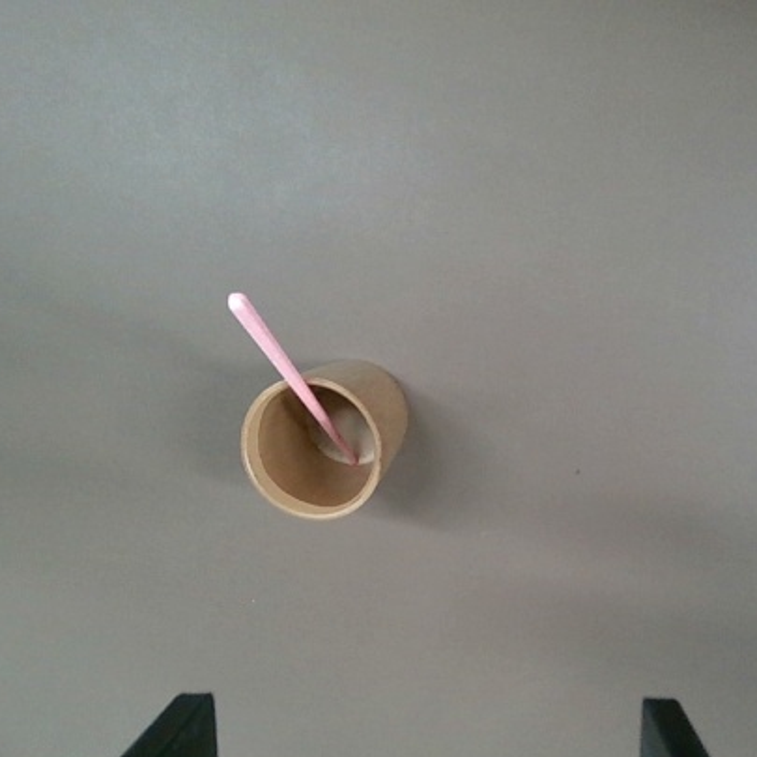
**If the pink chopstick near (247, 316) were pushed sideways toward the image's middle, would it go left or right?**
right

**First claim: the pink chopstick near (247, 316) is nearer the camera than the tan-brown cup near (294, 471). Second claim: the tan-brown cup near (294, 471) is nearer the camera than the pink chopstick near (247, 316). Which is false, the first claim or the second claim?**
the second claim

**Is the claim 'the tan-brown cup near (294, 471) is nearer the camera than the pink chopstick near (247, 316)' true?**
no

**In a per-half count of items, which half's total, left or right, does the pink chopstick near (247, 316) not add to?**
right

